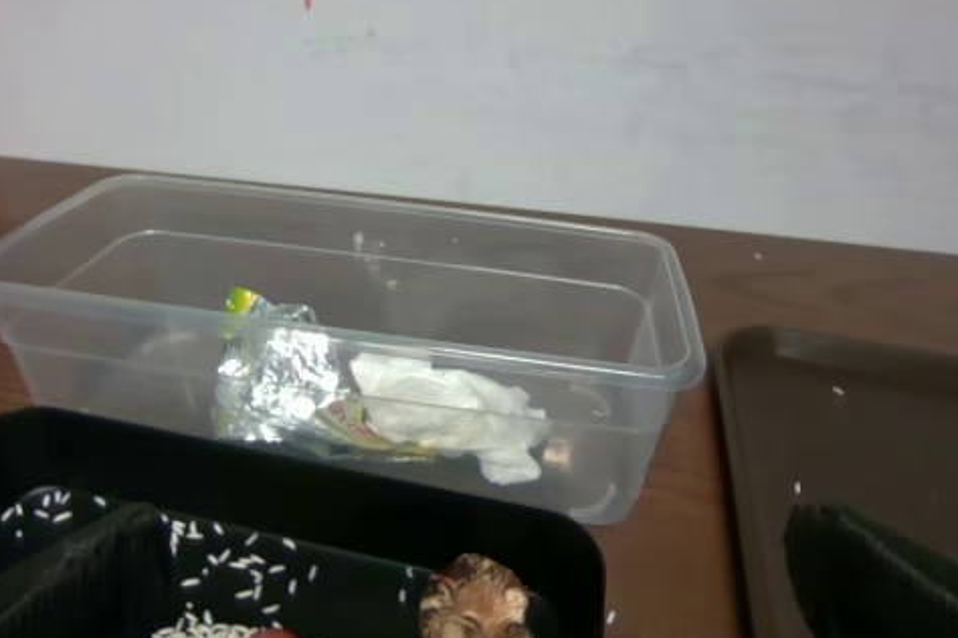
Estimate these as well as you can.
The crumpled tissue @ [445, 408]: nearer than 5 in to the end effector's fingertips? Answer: no
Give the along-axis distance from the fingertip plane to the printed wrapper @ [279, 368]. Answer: 6.7 in
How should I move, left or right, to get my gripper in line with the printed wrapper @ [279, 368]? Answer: left
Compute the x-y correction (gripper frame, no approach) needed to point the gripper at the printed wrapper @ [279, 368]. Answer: 3.4 in left and 3.0 in down
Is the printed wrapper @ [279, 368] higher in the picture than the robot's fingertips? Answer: yes
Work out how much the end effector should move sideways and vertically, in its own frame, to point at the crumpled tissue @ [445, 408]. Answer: 0.6 in left and 3.7 in down
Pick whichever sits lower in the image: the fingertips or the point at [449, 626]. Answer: the point at [449, 626]
